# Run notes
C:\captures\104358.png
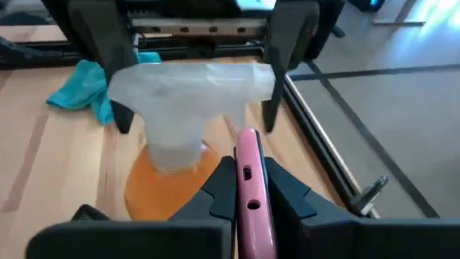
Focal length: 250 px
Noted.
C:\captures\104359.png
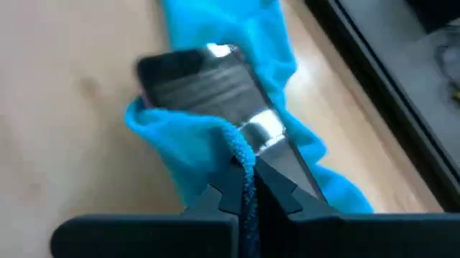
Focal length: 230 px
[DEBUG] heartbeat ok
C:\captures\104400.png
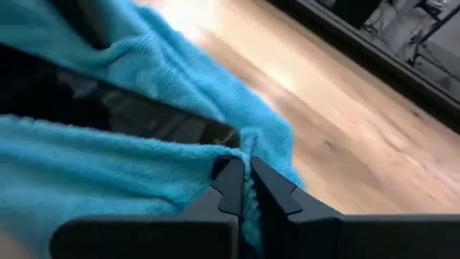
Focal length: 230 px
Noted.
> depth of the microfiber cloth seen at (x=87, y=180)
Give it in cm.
11.7 cm
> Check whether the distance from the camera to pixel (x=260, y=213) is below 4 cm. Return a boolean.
False
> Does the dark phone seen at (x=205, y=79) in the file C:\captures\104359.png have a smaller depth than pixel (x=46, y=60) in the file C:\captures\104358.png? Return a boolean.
True
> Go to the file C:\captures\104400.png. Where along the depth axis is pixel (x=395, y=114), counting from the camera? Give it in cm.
23.3 cm
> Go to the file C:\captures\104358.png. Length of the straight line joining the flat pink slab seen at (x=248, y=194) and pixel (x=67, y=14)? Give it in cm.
16.1 cm
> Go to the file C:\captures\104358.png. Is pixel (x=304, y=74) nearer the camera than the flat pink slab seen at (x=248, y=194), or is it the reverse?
The flat pink slab seen at (x=248, y=194)
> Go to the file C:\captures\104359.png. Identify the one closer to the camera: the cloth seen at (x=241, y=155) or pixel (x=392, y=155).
The cloth seen at (x=241, y=155)
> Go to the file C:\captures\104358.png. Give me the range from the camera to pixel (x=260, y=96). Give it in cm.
12.6 cm
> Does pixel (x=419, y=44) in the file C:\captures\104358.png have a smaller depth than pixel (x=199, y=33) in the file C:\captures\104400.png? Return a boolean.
False
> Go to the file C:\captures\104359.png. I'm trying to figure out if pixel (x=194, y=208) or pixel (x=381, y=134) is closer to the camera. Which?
Pixel (x=194, y=208)
